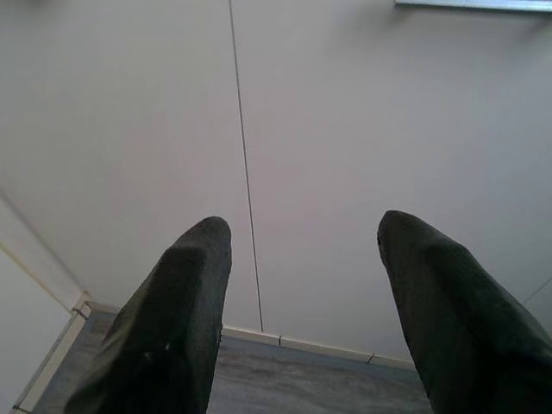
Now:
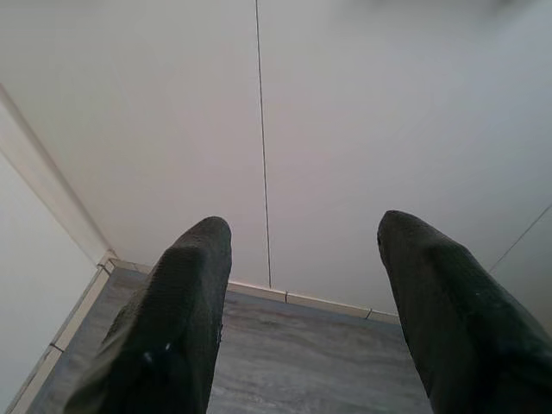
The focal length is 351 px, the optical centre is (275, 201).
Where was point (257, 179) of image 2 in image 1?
[242, 225]
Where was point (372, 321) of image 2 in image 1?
[374, 365]
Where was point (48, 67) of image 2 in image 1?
out of view
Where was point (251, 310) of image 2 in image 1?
[242, 357]
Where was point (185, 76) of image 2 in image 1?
[152, 115]
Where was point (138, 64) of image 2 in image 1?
[97, 102]
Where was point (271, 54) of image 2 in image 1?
[250, 91]
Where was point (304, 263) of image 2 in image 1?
[298, 309]
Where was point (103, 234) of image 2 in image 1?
[76, 277]
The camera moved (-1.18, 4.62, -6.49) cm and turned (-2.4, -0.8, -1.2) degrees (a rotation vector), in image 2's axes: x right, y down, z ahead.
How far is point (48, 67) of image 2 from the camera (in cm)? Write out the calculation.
Same point in image 1: out of view, so can't triangulate
Estimated depth ≈ 47.0 cm
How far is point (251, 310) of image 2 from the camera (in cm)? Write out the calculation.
Same point in image 1: (242, 357)
Lens distortion: small
With the camera's turn undone = (242, 357) rotated by (2.4, 0.8, 1.2) degrees = (244, 339)
Shift in y = 339 − 310 = 29 px
Pixels from centre = 339 − 201 = 138 px
Depth = (focal length × move down − pixels from centre × move ahead) / shift = (351 × 4.62 − 138 × (-6.49)) / 29 = (1621.62 − (-895.62)) / 29 = 2517.24 / 29 = 86.8 cm
